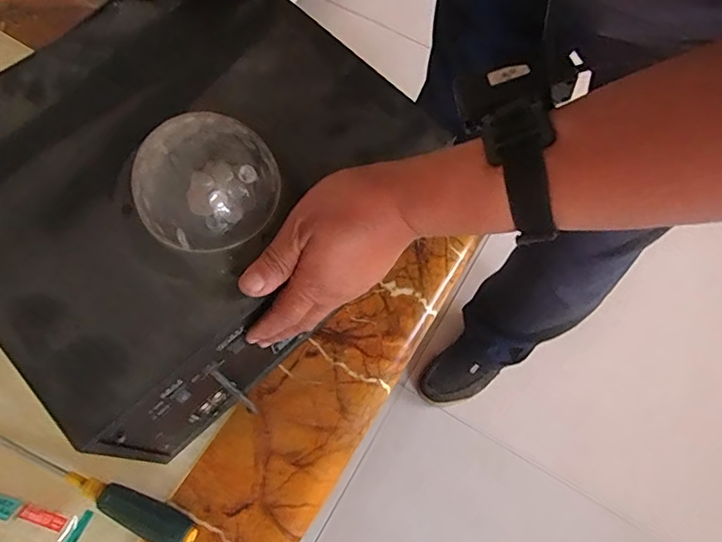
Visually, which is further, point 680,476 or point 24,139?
point 680,476

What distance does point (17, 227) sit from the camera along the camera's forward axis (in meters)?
0.344

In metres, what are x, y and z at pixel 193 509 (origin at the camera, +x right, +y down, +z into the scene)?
(-0.153, 0.217, 0.454)

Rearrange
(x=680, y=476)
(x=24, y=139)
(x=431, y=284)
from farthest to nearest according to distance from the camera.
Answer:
(x=680, y=476), (x=431, y=284), (x=24, y=139)

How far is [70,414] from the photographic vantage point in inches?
11.73

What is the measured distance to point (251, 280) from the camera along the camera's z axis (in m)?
0.329

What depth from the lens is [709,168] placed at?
0.766 ft

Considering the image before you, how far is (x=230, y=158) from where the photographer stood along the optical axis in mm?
322

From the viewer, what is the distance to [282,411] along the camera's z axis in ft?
1.622

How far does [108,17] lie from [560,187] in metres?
0.395

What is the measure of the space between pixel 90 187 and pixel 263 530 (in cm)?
32.4

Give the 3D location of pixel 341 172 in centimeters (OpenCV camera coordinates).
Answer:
(-1.3, -6.4, 33.1)

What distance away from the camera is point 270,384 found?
0.506 m

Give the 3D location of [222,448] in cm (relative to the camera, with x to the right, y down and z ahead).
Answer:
(-13.2, 16.9, 47.7)

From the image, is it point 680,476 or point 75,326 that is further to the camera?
point 680,476

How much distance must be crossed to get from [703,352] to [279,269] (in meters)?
1.160

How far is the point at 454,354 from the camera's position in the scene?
0.953 meters

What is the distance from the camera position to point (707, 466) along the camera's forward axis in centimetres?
101.5

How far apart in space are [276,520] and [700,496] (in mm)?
929

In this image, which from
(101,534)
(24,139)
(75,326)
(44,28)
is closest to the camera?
(75,326)

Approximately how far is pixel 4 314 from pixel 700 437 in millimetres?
1199

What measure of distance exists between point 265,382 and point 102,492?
0.171 meters
